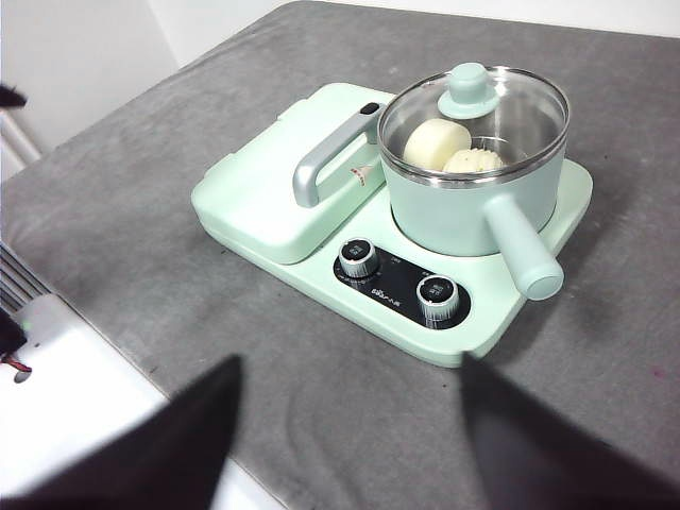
the ridged white bun at x=474, y=163 z-depth - 40.7 cm
camera depth of the smooth cream oblong bun at x=434, y=142 - 42.4 cm
range to the tabletop at x=128, y=213 - 66.2 cm
shallower of the mint-green round steamer pot at x=468, y=207 and the point at x=572, y=26 - the mint-green round steamer pot at x=468, y=207
lens-to-point at x=53, y=193 distance - 73.2 cm
sensor-to-point at x=65, y=26 distance - 133.2 cm
